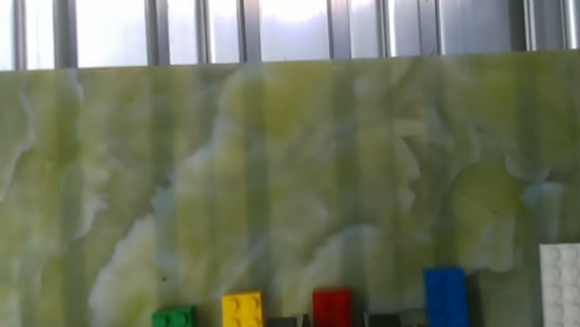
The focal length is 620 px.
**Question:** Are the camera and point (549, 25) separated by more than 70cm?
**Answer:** no

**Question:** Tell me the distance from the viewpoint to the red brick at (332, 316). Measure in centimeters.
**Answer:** roughly 25.2cm

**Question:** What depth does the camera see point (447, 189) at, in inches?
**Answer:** roughly 10.4in

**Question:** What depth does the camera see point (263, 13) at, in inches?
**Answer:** roughly 10.9in

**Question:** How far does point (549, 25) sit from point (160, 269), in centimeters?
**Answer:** roughly 20.0cm

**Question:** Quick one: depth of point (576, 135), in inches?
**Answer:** roughly 10.3in

